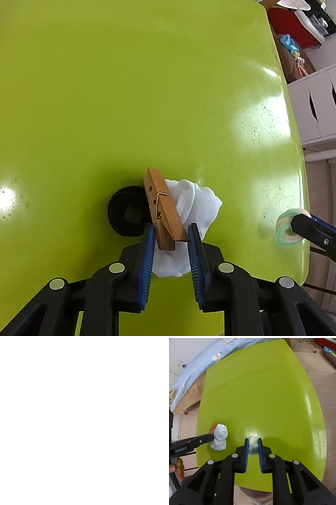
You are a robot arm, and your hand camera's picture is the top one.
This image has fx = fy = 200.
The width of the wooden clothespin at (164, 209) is 1.7 centimetres.
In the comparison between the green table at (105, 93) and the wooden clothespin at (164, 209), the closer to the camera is the wooden clothespin.
